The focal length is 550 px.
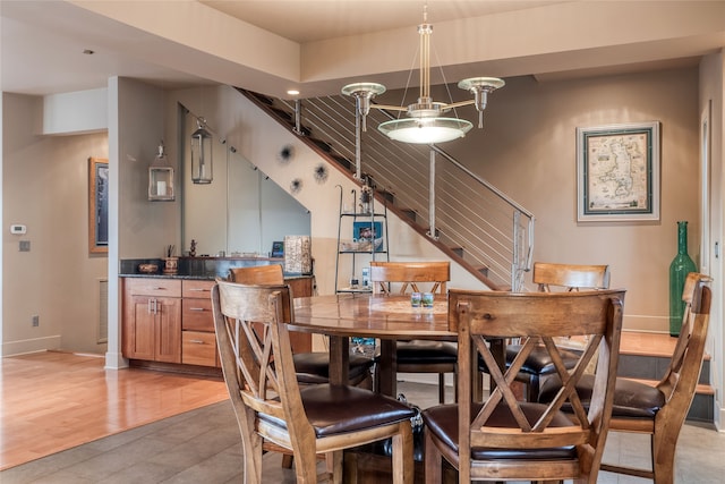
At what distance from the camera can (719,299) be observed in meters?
3.54

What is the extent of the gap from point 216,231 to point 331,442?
13.5ft

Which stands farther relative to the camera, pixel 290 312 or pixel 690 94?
pixel 690 94

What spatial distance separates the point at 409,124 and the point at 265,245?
124 inches

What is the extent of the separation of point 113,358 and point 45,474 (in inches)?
98.2

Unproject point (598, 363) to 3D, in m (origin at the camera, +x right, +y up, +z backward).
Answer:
(0.71, -0.36, -1.65)

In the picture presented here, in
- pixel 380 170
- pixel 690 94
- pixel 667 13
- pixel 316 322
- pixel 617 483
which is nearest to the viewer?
pixel 316 322

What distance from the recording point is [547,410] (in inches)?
64.2

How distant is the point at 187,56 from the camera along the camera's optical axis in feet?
12.0

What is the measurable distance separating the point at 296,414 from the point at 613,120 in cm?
469

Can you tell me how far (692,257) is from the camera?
498 centimetres

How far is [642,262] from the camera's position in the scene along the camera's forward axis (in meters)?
5.18

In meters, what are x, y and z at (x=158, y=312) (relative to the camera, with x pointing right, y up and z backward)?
(-1.86, -0.64, -4.99)

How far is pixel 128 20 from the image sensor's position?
308cm

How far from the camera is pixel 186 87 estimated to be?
5.58 m

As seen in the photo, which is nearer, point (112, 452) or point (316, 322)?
point (316, 322)

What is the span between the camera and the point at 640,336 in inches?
192

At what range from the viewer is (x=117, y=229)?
5.19m

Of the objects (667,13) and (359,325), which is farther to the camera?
(667,13)

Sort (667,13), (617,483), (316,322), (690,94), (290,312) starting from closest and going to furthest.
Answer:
(290,312) < (316,322) < (617,483) < (667,13) < (690,94)

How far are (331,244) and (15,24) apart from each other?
9.55 ft

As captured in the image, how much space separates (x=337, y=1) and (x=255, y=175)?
2323 mm

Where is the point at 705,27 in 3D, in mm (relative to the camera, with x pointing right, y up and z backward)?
(2049, 1280, -3281)
